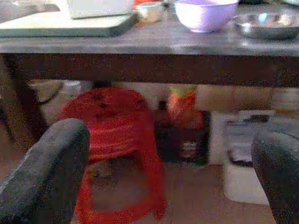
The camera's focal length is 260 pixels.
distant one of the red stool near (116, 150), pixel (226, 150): pixel (226, 150)
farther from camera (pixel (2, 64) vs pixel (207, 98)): pixel (207, 98)
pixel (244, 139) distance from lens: 38.1 inches
